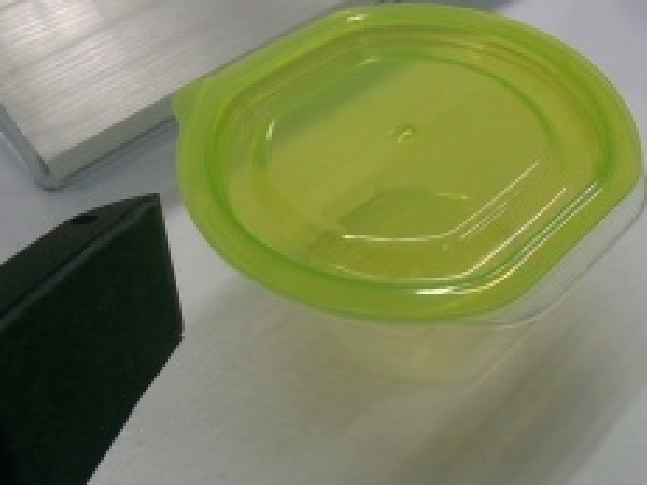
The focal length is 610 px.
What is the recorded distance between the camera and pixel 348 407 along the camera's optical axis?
16.6 cm

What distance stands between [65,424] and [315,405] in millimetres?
100

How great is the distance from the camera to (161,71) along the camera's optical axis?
0.843 ft

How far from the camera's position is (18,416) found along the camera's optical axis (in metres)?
0.067

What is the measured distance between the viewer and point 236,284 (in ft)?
0.655

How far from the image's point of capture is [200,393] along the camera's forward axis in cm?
17.6

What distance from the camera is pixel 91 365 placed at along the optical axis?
0.260 feet

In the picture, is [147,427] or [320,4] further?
[320,4]

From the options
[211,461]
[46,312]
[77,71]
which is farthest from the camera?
[77,71]

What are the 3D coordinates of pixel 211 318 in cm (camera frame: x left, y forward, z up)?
(3.3, 19.3, -2.3)

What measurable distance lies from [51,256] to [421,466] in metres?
0.107

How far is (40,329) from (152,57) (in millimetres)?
216

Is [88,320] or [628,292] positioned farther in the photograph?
[628,292]

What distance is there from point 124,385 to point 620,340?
0.135 meters

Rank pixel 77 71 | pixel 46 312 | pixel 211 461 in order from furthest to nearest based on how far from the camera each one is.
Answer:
pixel 77 71
pixel 211 461
pixel 46 312

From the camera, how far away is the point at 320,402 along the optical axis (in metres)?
0.169

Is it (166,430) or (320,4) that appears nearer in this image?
(166,430)

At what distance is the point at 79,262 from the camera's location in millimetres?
77

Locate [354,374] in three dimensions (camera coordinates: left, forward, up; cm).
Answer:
(-0.9, 17.2, -3.7)

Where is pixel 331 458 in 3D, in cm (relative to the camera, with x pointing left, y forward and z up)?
(-0.3, 15.8, -5.5)

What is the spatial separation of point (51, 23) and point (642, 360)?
28.3 cm

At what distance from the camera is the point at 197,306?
0.196 m
